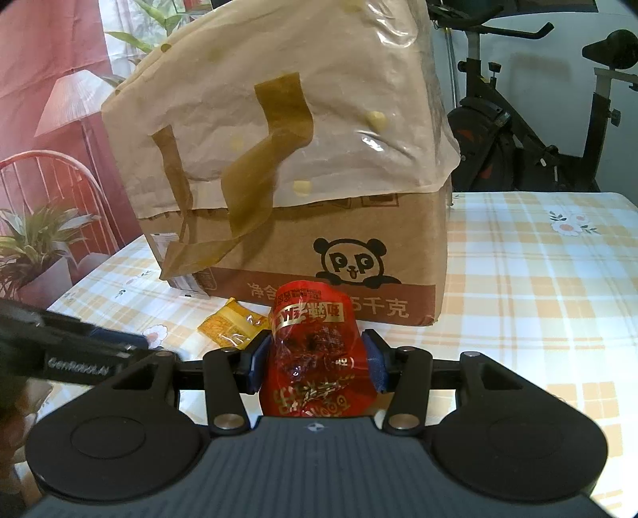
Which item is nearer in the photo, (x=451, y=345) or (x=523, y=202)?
(x=451, y=345)

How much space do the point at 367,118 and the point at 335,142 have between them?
2.1cm

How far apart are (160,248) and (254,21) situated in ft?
0.759

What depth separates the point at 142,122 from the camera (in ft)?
0.628

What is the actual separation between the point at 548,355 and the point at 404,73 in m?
0.170

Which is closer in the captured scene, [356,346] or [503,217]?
[356,346]

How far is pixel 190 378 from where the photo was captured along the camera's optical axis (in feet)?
0.279

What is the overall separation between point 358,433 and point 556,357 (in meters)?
0.152

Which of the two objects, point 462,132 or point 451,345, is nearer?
point 451,345

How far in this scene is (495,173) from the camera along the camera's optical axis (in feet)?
3.413

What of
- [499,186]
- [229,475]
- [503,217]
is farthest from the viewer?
[499,186]

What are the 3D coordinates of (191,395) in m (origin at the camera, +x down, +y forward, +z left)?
(0.090, 0.175, 0.084)

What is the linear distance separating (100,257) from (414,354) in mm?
678

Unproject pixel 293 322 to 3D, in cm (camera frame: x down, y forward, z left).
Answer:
(2.6, 12.6, 0.9)

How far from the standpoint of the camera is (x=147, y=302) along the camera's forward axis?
30.8cm

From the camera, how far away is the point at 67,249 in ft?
1.519

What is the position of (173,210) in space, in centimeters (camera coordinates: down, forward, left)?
(-4.5, 23.1, 12.1)

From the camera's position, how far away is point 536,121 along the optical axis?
929 millimetres

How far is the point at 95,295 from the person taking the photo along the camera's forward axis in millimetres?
367

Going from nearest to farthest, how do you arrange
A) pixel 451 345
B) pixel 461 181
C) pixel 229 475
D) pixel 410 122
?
pixel 229 475
pixel 410 122
pixel 451 345
pixel 461 181

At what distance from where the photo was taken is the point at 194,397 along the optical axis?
174mm

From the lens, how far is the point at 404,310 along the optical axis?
0.596ft

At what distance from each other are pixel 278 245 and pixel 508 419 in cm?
17.1
